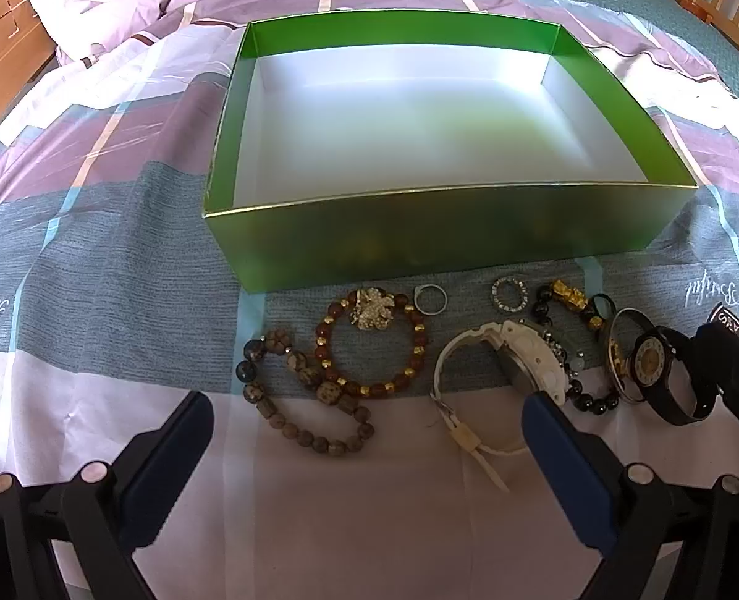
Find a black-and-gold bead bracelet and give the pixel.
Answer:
[570, 307]

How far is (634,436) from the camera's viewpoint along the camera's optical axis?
167 mm

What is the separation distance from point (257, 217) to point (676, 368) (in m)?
0.26

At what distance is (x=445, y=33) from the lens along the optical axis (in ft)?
0.83

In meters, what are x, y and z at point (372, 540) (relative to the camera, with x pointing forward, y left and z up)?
(0.150, -0.002, -0.111)

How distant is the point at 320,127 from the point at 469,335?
193 mm

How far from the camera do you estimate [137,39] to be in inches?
12.84

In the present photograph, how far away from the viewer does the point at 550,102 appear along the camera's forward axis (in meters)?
0.29

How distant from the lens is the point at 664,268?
21.2cm

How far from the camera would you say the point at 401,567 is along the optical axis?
14.3cm

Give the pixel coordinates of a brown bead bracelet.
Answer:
(298, 394)

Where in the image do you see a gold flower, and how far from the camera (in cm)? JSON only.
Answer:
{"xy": [373, 309], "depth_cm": 19.1}

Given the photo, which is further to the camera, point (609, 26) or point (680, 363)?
point (609, 26)

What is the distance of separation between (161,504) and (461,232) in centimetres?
16.2

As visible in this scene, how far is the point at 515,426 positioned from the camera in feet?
0.57

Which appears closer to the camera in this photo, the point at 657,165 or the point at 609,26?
the point at 657,165

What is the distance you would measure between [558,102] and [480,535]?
34.6 centimetres

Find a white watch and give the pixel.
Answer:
(514, 362)

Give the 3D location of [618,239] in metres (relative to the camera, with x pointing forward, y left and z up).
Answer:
(0.202, -0.158, 0.037)

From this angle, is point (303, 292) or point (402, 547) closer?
point (402, 547)

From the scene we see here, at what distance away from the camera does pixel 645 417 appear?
0.563 feet

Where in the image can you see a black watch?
[668,380]

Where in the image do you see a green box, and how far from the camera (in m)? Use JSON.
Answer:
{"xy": [427, 245], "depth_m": 0.183}
